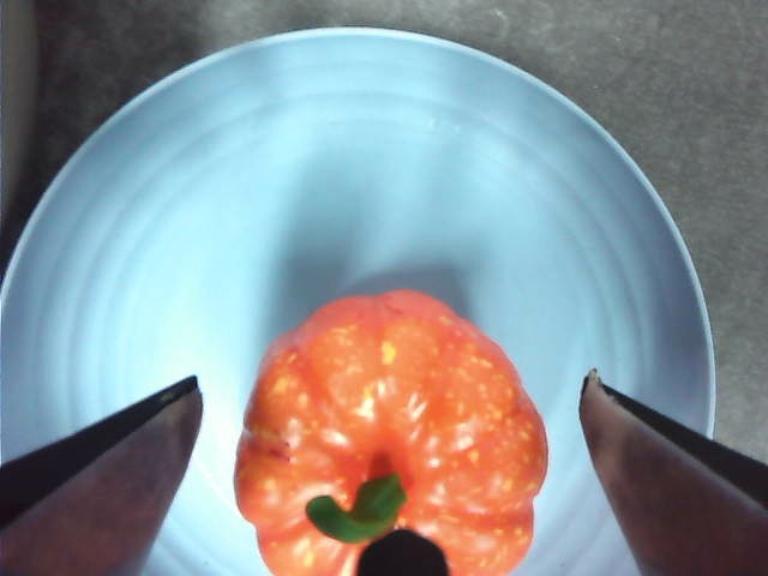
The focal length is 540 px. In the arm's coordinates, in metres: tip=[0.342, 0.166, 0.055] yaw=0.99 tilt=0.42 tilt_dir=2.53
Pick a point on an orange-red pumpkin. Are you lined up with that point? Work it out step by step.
Orange-red pumpkin: at (391, 432)
Going straight down, the gripper lands at: (393, 391)
Offset right in the image ≈ 0.000 m
Offset up in the image ≈ -0.007 m
Image right, in the arm's axes = (cos(yaw), sin(yaw)) = (cos(0.99), sin(0.99)) = (0.549, 0.836)
Image up, in the arm's axes = (-sin(yaw), cos(yaw)) = (-0.836, 0.549)
Move = offset right · image right + offset up · image up = 0.000 · (0.549, 0.836) + (-0.007) · (-0.836, 0.549) = (0.006, -0.004) m
Target = tip + move = (0.342, 0.166) + (0.006, -0.004) = (0.348, 0.162) m
Distance to move = √(0.006² + (-0.004)²) = 0.007 m
Lined up (within 0.02 m)? 0.007 < 0.02, so yes
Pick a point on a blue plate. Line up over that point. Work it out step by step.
Blue plate: at (360, 156)
Going straight down, the gripper lands at: (393, 391)
Offset right in the image ≈ -0.010 m
Offset up in the image ≈ 0.069 m
Image right, in the arm's axes = (cos(yaw), sin(yaw)) = (cos(0.99), sin(0.99)) = (0.549, 0.836)
Image up, in the arm's axes = (-sin(yaw), cos(yaw)) = (-0.836, 0.549)
Move = offset right · image right + offset up · image up = -0.010 · (0.549, 0.836) + 0.069 · (-0.836, 0.549) = (-0.063, 0.030) m
Target = tip + move = (0.342, 0.166) + (-0.063, 0.030) = (0.279, 0.196) m
Distance to move = √((-0.063)² + 0.030²) = 0.070 m
Lined up already (within 0.02 m)? 0.070 ≥ 0.02, so no
